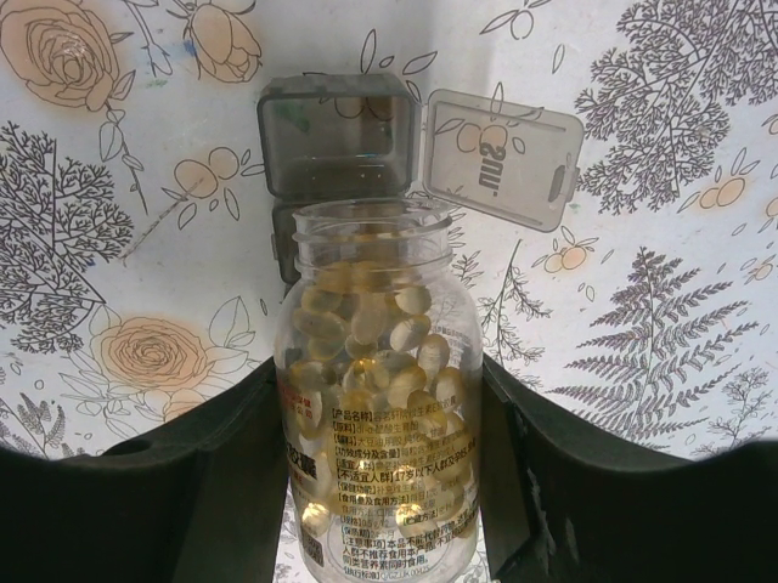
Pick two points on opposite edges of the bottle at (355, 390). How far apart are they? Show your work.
Real size ~ 4.7 cm
Opposite edges: (280, 390), (480, 390)
Size in pixels = 480 - 280 = 200 px
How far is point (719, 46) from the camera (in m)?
0.139
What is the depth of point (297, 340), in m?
0.106
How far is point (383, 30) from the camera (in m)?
0.125
